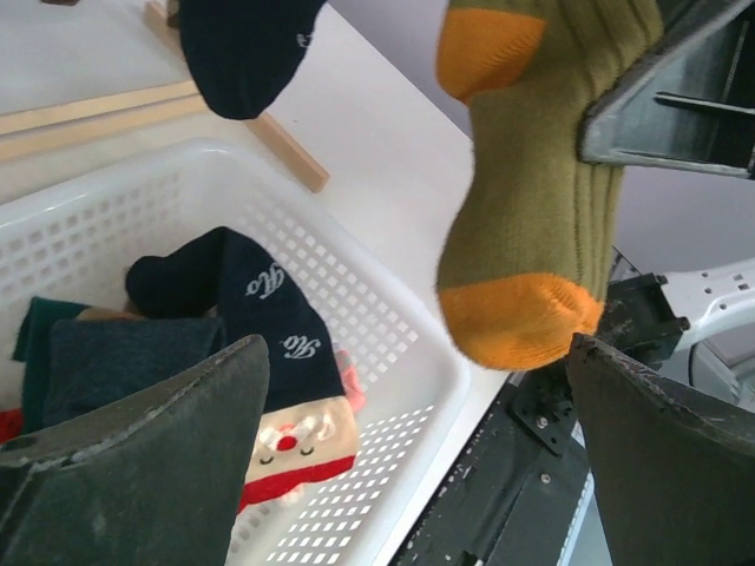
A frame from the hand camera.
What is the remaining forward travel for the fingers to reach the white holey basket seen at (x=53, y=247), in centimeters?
About 12cm.

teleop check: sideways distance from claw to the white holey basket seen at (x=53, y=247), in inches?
8in to the left.

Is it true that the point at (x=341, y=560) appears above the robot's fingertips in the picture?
No.

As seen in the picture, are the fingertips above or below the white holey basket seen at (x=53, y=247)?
Below.

